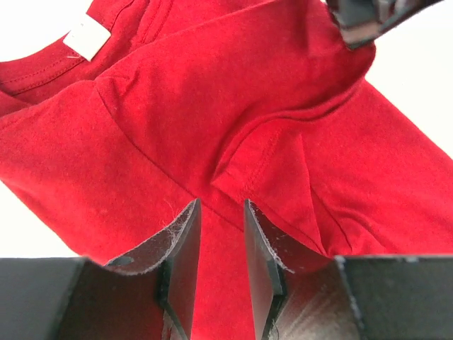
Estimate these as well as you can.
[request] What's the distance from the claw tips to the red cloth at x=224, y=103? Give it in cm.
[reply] 8.2 cm
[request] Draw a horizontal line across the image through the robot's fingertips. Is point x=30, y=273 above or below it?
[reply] below
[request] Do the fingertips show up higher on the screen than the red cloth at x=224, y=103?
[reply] no
